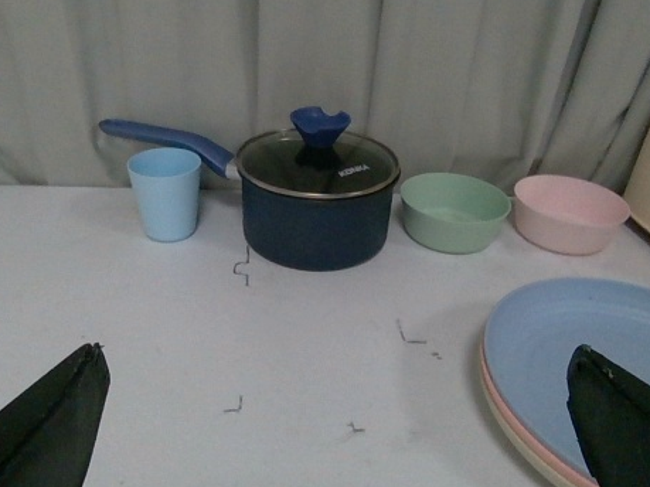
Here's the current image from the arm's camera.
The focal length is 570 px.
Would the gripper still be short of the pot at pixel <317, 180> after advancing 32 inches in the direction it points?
No
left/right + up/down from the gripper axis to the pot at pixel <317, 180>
Right 1.3 inches, down 6.3 inches
